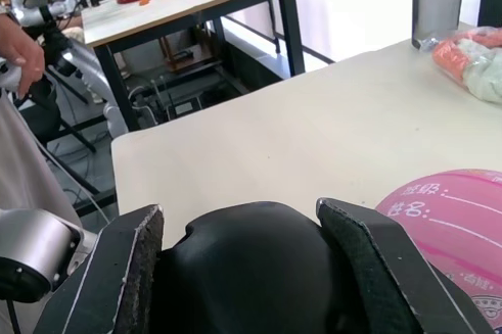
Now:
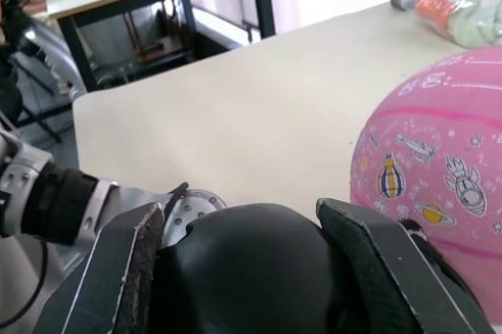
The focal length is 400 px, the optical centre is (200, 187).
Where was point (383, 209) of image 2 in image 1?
hidden
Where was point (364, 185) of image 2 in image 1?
hidden
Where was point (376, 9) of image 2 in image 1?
[398, 47]
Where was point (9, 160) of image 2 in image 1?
[73, 246]
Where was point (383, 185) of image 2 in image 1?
hidden
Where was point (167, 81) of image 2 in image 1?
[198, 122]
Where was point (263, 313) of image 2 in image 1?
on the gripper
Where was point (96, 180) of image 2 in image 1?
hidden
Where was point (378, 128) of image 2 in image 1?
hidden
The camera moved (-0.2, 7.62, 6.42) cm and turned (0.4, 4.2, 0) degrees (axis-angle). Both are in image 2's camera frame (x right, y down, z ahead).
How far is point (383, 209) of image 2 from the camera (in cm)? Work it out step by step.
Same point in image 1: hidden, so can't triangulate
Estimated depth ≈ 24.4 cm
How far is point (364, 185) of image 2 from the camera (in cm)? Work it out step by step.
Same point in image 1: hidden, so can't triangulate
Estimated depth ≈ 26.0 cm
